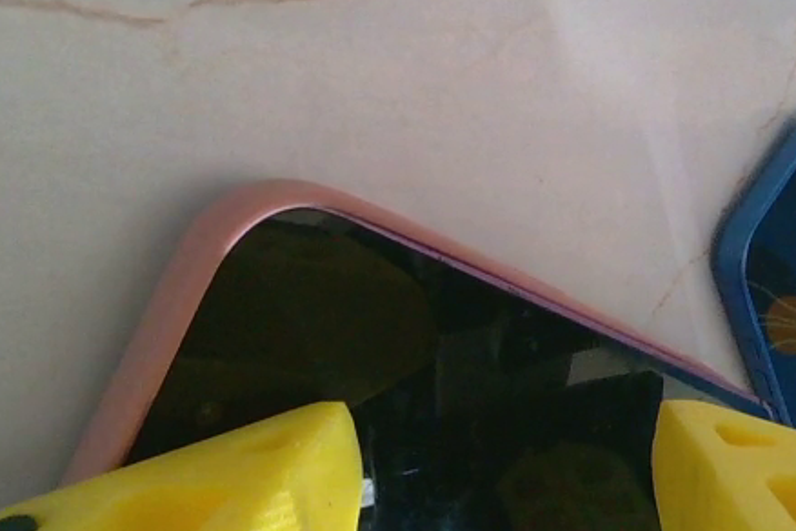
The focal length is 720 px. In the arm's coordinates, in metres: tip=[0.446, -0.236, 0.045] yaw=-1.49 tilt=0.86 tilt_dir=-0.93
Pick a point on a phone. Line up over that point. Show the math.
Phone: pixel (451, 357)
Going straight down, the gripper lands at: (415, 404)
Error right in the image ≈ 0.006 m
Error up in the image ≈ 0.005 m
Image right, in the arm's axes = (cos(yaw), sin(yaw)) = (cos(-1.49), sin(-1.49)) = (0.081, -0.997)
Image up, in the arm's axes = (-sin(yaw), cos(yaw)) = (0.997, 0.081)
Move = error right * image right + error up * image up = 0.006 * (0.081, -0.997) + 0.005 * (0.997, 0.081) = (0.005, -0.006) m
Target = tip + move = (0.446, -0.236) + (0.005, -0.006) = (0.451, -0.242) m
Distance to move = sqrt(0.005^2 + (-0.006)^2) = 0.008 m
Lined up before moving (within 0.02 m)? 0.008 < 0.02, so yes
